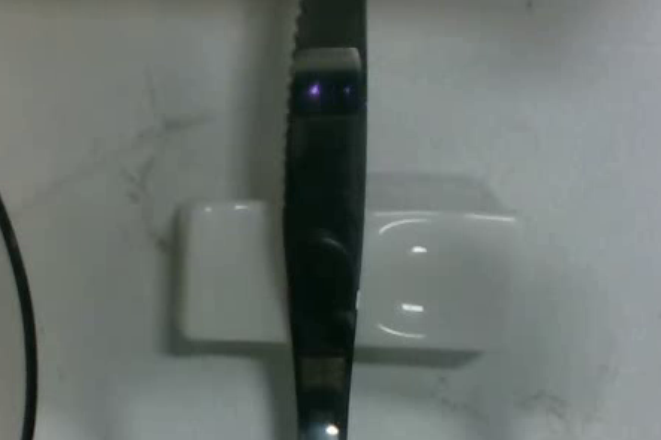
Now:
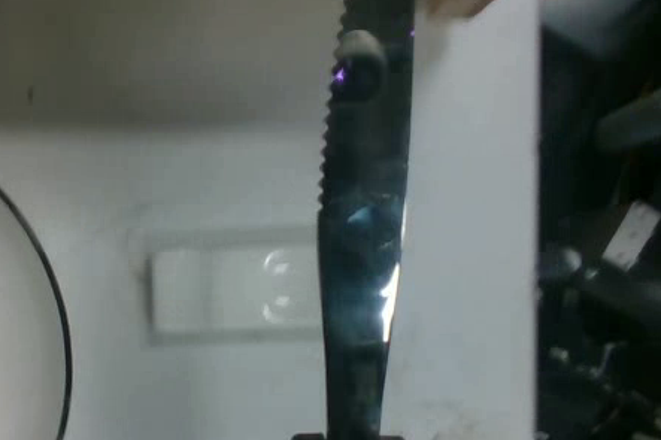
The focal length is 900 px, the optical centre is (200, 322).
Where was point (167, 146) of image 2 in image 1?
[223, 26]
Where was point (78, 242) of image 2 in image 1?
[64, 177]
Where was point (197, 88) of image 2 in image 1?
out of view
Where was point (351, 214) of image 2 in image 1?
moved
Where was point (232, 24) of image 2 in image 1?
out of view
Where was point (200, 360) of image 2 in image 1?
[250, 381]
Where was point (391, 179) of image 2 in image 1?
moved
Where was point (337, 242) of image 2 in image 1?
moved
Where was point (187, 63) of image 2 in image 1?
out of view
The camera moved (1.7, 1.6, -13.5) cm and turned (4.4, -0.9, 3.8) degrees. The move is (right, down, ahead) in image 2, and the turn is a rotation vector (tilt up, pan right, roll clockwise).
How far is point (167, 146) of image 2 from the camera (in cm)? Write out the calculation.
In image 1: (223, 26)
Lens distortion: small
Without the rotation = (223, 26) rotated by (-4.4, 0.9, -3.8) degrees = (220, 99)
Shift in x = 220 - 167 = 53 px
Pixels from centre = 220 - 200 = 20 px
Depth = (focal length · move right - pixels from centre · move ahead) / shift = (900 · 1.7 - 20 · (-13.5)) / 53 = (1530 - (-270)) / 53 = 1800 / 53 = 34.0 cm
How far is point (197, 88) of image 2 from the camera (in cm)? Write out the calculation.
In image 1: out of view, so can't triangulate
Depth by eye ≈ 34.5 cm
